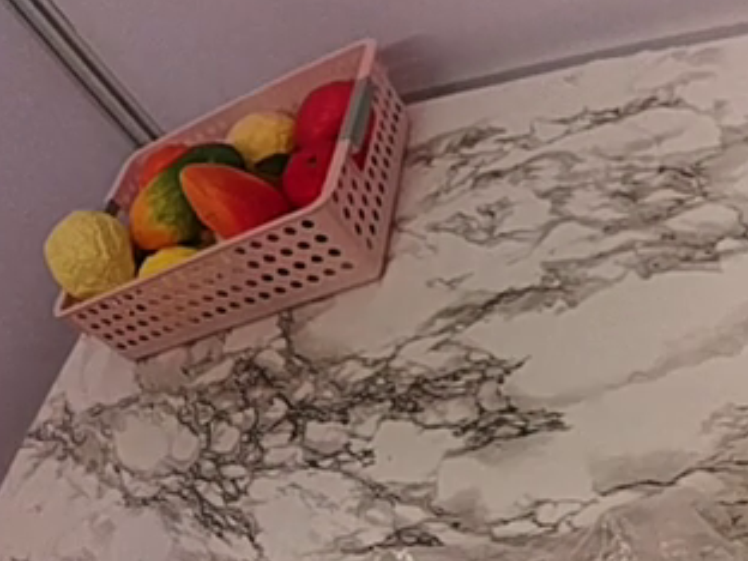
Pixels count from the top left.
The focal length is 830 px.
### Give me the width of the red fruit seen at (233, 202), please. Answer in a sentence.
I'd say 0.053 m.

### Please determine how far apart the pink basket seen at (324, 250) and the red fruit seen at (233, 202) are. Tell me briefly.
Approximately 0.075 m.

